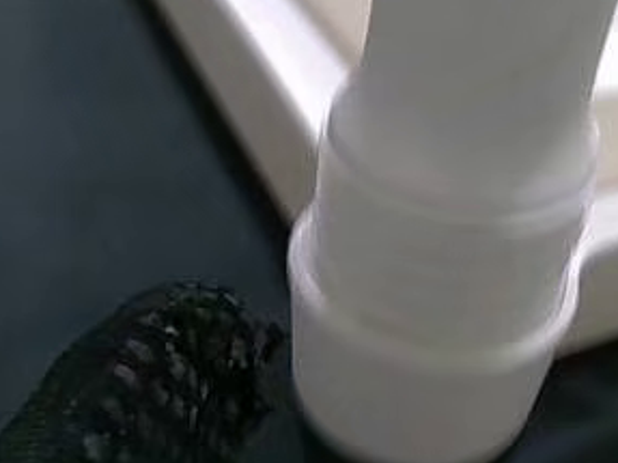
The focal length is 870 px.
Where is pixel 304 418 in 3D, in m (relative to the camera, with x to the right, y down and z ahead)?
(0.000, 0.035, 0.164)

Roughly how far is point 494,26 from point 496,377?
2.39 inches

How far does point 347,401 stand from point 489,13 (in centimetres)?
7.2

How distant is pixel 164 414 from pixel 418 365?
0.216 feet

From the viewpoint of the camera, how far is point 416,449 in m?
0.150

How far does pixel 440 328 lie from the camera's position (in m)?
0.134

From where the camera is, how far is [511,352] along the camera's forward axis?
0.139 m

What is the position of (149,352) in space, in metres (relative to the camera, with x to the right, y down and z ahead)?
(-0.014, 0.011, 0.082)

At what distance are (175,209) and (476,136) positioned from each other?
0.395 feet

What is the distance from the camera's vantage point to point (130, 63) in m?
0.276

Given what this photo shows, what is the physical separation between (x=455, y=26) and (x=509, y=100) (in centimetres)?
1.2

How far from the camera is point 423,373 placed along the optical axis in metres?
0.138

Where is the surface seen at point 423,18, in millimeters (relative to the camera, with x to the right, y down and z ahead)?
(15, -27, 109)

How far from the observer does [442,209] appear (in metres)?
0.118

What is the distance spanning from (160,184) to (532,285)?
12.3cm

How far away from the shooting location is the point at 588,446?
6.82 inches

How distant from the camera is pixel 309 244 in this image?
145mm

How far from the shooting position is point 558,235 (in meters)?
0.124
